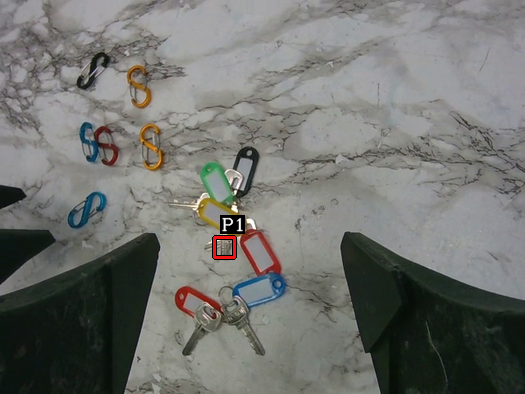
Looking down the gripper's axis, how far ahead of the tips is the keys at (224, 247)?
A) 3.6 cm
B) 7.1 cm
B
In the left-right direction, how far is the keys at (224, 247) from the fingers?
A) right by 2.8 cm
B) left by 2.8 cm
B
